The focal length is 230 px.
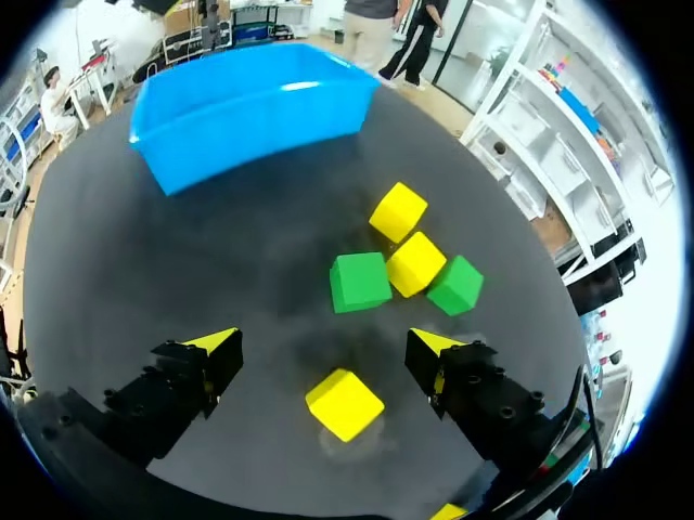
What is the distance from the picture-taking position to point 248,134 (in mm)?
164

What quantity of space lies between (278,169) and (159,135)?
107 mm

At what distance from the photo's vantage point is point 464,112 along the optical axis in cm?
193.5

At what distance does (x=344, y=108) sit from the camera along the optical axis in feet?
0.628

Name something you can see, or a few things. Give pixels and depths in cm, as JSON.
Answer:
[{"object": "yellow cube", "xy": [344, 404], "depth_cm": 9.5}]

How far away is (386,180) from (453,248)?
0.087 metres

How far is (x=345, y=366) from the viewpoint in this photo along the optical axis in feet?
0.425

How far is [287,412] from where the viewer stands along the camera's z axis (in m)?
0.110

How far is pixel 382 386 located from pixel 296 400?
5.4 centimetres

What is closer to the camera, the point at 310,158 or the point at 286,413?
the point at 286,413

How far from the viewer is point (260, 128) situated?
164 millimetres

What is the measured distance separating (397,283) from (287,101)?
165 mm

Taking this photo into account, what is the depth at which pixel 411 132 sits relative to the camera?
24.7 cm

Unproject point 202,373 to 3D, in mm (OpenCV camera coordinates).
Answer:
(-45, 42, 62)

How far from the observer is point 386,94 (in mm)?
289

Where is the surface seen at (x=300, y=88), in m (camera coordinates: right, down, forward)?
(-0.025, -0.131, 0.147)

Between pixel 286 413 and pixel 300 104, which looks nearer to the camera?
pixel 286 413

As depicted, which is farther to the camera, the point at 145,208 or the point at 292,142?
the point at 292,142
